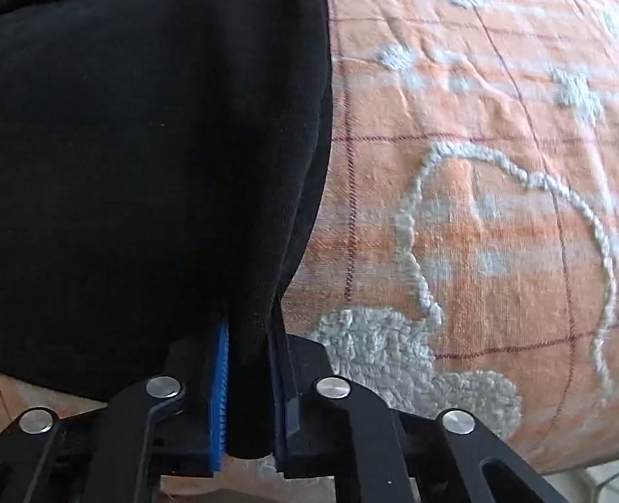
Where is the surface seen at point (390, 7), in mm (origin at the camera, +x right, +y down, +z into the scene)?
(46, -122, 180)

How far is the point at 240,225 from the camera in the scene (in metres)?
0.13

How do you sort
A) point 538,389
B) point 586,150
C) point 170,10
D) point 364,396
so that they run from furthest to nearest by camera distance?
point 170,10 > point 586,150 > point 538,389 > point 364,396

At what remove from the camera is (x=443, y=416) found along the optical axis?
73 mm

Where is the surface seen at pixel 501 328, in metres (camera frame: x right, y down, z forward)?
(0.063, 0.026, 0.121)

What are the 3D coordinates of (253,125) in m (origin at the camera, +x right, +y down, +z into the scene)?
(-0.019, -0.043, 0.135)

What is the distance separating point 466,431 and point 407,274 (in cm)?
6.3

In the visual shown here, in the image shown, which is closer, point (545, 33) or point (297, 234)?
point (297, 234)

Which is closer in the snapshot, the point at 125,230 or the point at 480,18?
the point at 125,230

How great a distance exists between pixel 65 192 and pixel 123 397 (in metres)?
0.10

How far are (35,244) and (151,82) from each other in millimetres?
83

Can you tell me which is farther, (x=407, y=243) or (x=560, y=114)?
(x=560, y=114)

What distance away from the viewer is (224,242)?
0.421 feet

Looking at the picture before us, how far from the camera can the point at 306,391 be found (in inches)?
3.24

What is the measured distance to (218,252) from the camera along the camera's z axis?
0.13 metres

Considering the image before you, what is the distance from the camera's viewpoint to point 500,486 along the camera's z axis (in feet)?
0.20

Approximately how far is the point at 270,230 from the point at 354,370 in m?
0.05

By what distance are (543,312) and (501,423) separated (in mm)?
39

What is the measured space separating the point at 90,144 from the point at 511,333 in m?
0.17

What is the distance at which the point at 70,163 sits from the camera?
141 millimetres

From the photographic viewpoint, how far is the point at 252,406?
0.339ft

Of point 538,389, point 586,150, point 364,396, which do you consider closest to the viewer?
point 364,396

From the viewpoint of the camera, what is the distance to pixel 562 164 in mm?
139
